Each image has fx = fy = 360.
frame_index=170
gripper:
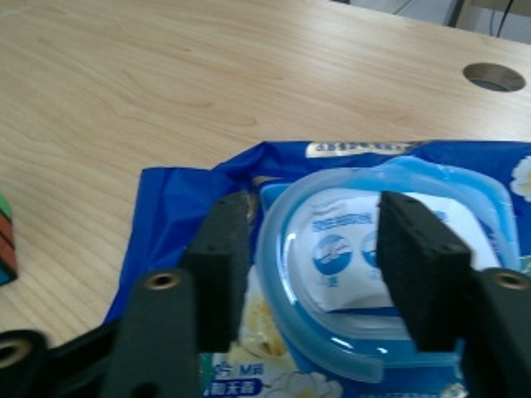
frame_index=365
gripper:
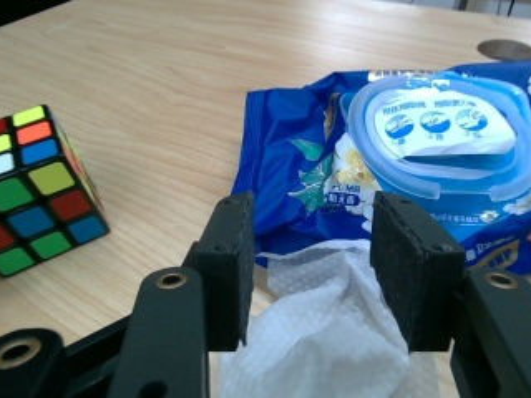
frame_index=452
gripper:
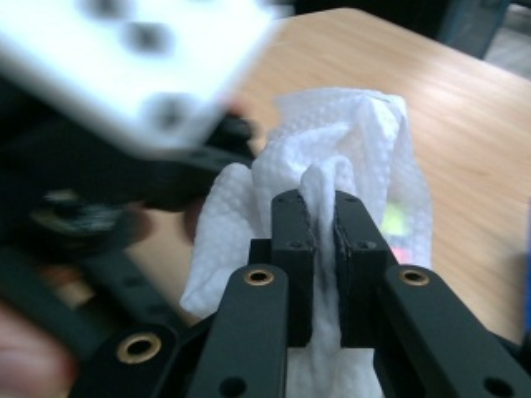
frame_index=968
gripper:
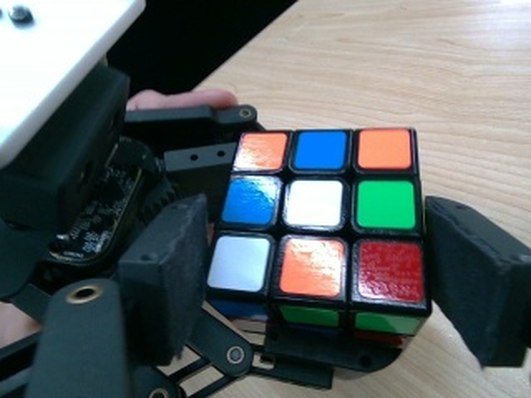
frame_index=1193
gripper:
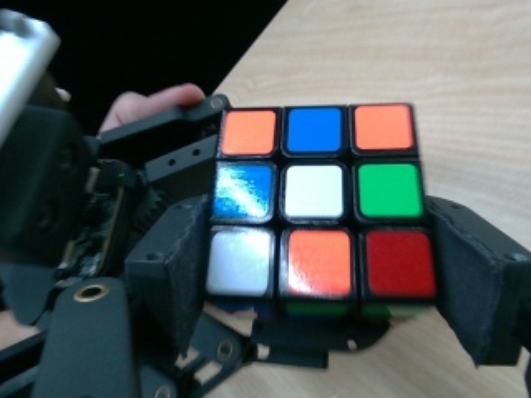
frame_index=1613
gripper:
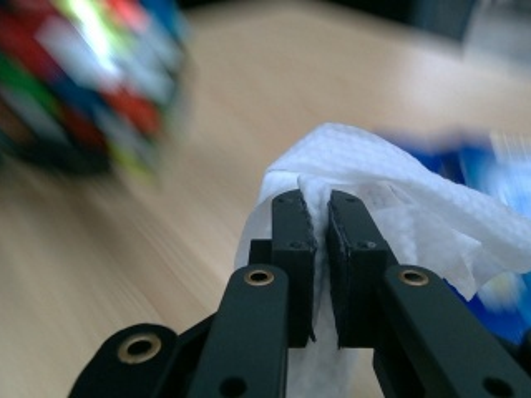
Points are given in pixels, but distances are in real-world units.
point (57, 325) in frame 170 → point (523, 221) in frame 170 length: 0.204 m
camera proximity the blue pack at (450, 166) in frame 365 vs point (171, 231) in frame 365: The blue pack at (450, 166) in frame 365
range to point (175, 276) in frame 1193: 0.069 m
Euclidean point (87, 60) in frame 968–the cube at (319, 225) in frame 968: 0.063 m
